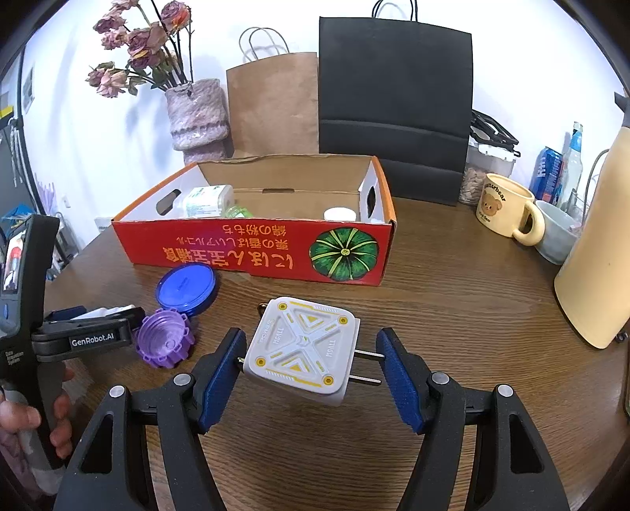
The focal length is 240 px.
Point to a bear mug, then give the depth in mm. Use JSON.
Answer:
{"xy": [506, 210], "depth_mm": 271}

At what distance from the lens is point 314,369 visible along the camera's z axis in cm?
8.7

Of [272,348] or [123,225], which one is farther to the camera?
[123,225]

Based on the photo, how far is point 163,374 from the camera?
6.09 inches

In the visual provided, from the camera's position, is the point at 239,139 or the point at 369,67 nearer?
the point at 369,67

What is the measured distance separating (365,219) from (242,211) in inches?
5.96

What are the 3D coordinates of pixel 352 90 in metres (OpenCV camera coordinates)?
(0.064, -0.278, 0.302)

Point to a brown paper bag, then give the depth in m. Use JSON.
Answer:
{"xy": [272, 106], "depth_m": 0.381}

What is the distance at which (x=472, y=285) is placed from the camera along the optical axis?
21.9 cm

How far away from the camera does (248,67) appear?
34.7cm

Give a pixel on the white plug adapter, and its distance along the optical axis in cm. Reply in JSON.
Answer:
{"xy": [301, 350], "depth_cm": 9.2}

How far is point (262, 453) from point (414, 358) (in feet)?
0.37

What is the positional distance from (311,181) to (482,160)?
1.011ft

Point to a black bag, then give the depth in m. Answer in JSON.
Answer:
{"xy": [394, 106], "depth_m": 0.301}

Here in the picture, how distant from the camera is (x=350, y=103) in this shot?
1.041 feet

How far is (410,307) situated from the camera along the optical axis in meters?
0.20

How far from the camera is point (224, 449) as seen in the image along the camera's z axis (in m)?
0.12

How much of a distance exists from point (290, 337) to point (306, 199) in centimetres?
31.4

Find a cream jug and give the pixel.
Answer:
(599, 267)

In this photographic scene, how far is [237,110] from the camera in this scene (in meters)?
0.41

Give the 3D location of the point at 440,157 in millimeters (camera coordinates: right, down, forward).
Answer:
(212, -179, 327)

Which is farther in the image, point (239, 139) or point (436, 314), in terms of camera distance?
point (239, 139)
